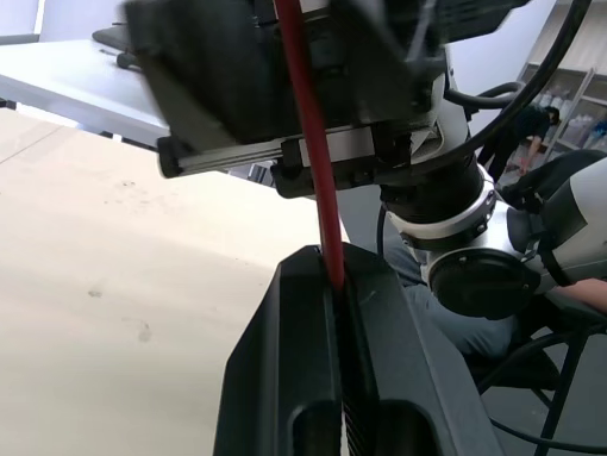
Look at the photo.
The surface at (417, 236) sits 31 centimetres from the camera.
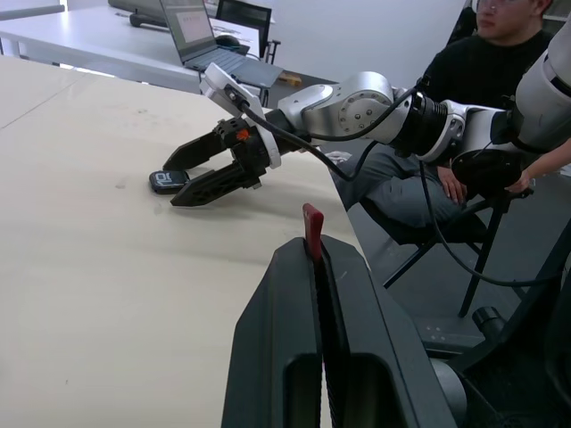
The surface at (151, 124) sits 49 centimetres from the camera.
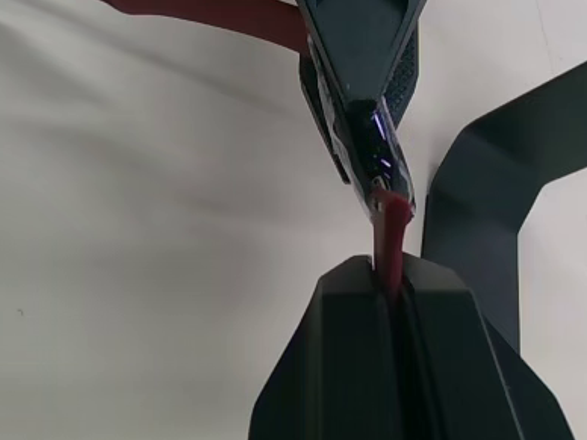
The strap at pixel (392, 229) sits 8 centimetres from the camera.
